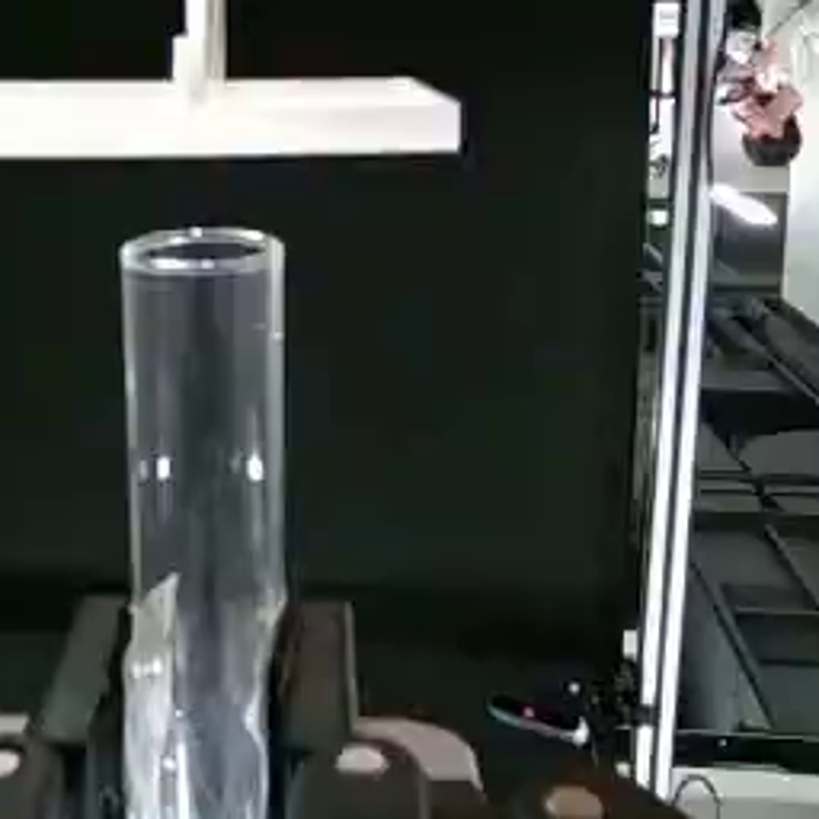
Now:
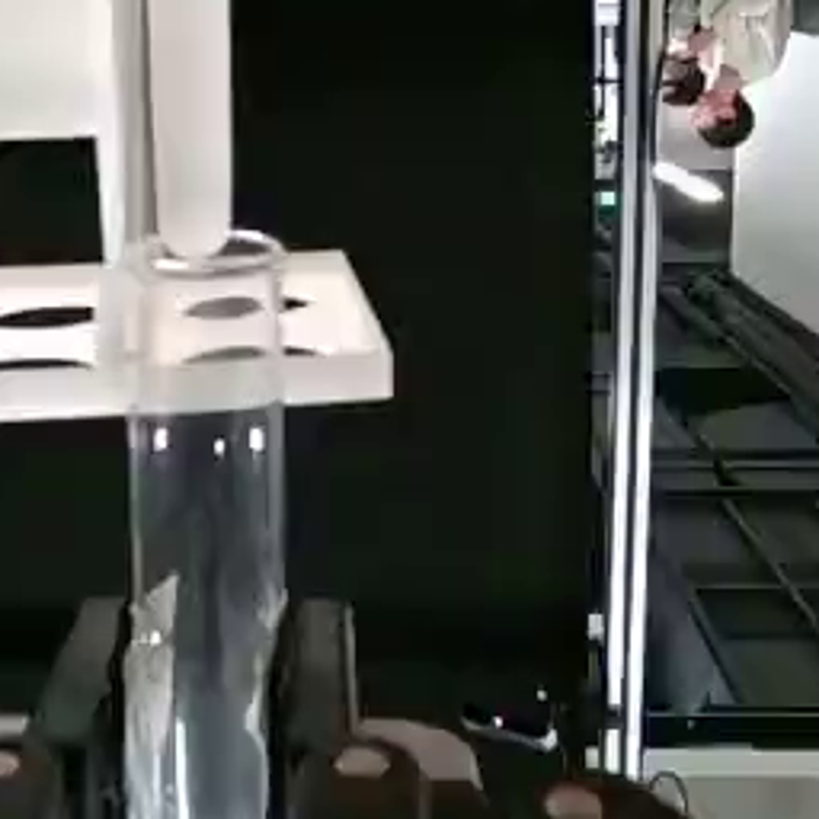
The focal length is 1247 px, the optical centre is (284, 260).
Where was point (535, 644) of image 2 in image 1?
[569, 637]
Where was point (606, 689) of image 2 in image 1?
[638, 694]
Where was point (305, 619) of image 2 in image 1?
on the gripper
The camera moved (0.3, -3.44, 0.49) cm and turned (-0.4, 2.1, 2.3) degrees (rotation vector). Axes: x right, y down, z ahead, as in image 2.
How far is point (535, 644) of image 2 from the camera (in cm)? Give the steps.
Match in image 1: (569, 637)
Lens distortion: small
Corrected for the turn = (569, 637) rotated by (0.4, -2.1, -2.3) degrees = (535, 614)
Disparity in y = 614 - 644 = -30 px
Pixels from centre = 614 - 260 = 354 px
Depth = (focal length * move down - pixels from centre * move ahead) / disparity = (1247 * (-3.44) - 354 * 0.49) / (-30) = (-4289.68 - 173.46) / (-30) = -4463.14 / (-30) = 148.8 cm
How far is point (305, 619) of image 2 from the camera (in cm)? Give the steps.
Match in image 1: it moves with the camera, so can't triangulate
Depth by eye: about 14.3 cm
